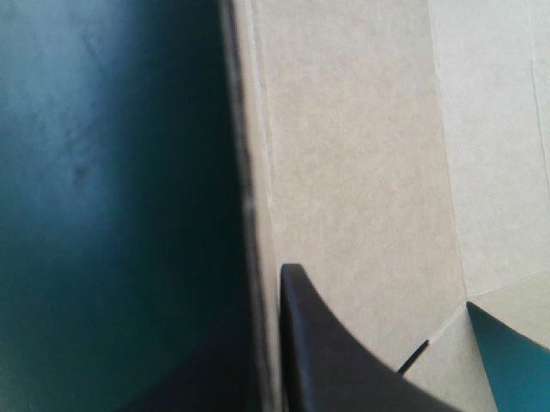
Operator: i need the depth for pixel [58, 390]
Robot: about 19.6 cm
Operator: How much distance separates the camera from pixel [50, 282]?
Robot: about 20.1 cm
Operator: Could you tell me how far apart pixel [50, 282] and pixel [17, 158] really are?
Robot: about 6.0 cm
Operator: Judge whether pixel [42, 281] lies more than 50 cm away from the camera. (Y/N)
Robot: N
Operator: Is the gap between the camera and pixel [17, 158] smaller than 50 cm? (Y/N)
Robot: Y
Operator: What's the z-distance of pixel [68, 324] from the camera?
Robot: about 20.1 cm
